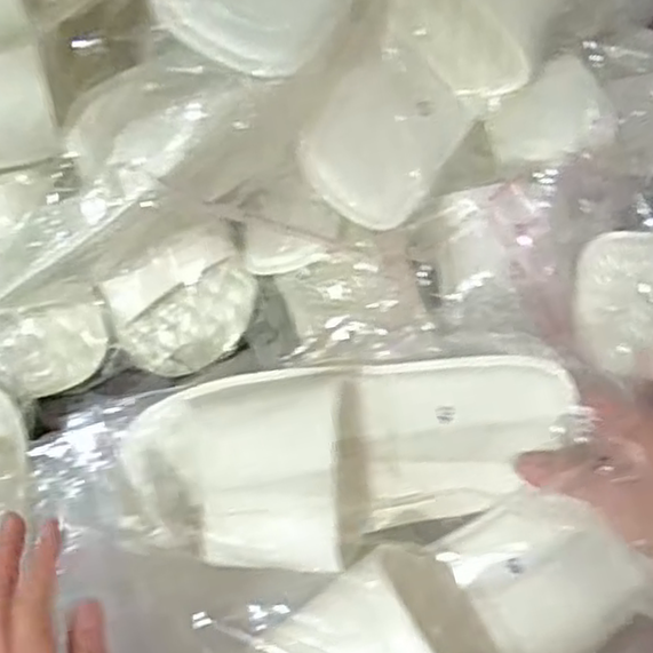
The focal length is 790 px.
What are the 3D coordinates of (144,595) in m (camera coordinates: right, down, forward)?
(-0.105, 0.157, 0.442)

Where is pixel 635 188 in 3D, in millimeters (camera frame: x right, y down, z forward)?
(185, -79, 484)

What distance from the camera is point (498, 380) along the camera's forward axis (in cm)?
45.1

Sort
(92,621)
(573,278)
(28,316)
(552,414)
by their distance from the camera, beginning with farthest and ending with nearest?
(28,316) > (573,278) > (552,414) > (92,621)

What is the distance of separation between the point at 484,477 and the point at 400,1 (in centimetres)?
28.7

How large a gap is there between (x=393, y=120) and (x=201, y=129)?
5.00 inches

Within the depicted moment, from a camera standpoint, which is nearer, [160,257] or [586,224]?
[586,224]

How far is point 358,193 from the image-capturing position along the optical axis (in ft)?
1.635

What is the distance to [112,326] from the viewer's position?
1.866 ft

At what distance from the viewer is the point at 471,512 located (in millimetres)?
452

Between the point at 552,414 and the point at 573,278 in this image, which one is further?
the point at 573,278

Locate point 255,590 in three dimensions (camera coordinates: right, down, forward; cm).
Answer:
(-4.1, 15.7, 44.7)

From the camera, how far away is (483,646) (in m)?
0.416

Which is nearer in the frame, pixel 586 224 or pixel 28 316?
pixel 586 224

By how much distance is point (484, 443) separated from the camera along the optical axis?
452 mm

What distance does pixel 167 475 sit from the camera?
1.545ft

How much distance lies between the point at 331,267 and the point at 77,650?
292mm

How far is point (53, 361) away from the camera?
21.30 inches

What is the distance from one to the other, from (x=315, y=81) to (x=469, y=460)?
0.238 m

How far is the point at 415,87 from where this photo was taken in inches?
20.40

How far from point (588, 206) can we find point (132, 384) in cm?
32.6

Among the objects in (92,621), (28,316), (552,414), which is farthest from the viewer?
(28,316)

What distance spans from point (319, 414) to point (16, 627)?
0.623ft
